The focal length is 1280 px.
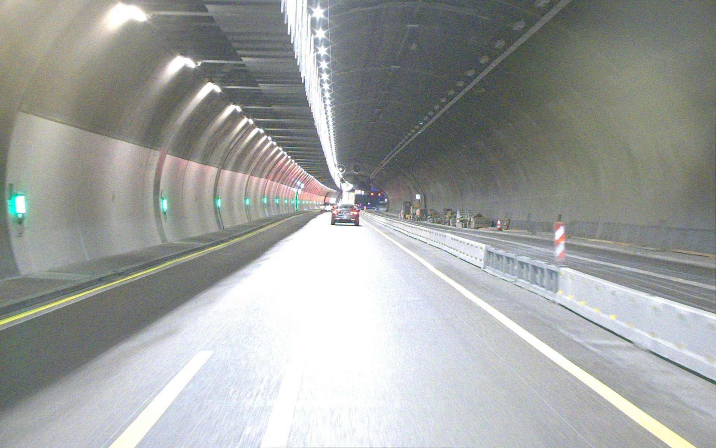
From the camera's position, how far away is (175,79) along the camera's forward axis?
1370 inches

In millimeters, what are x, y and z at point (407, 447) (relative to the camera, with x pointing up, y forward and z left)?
(-1402, 7920, -319)

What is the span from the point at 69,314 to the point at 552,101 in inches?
1555

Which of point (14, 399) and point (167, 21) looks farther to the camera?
point (167, 21)

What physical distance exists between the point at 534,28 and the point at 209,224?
17.5 m

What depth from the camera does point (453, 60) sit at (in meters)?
57.2

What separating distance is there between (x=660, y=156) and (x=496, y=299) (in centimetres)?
2559

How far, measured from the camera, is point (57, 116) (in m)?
25.3

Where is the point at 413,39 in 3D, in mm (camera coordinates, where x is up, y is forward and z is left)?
(7117, 50899, -2297)

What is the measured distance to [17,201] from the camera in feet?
76.3

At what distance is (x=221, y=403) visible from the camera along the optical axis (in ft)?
30.9

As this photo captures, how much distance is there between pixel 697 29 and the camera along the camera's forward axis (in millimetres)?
31332

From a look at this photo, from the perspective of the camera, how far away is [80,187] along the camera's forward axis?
28.7m

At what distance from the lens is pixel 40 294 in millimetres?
19008

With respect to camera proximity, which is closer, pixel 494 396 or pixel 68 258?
pixel 494 396

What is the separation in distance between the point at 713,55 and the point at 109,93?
48.7 feet

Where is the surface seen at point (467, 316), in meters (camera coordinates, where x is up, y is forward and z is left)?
(-1.27, 16.85, -1.47)

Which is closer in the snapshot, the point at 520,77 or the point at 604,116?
the point at 604,116

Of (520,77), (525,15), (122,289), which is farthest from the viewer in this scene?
(520,77)

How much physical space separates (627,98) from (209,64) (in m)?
14.3

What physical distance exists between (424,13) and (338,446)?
37.0 metres

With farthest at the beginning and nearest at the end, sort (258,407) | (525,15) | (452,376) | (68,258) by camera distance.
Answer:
(525,15), (68,258), (452,376), (258,407)

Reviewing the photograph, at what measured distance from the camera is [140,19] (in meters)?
26.5
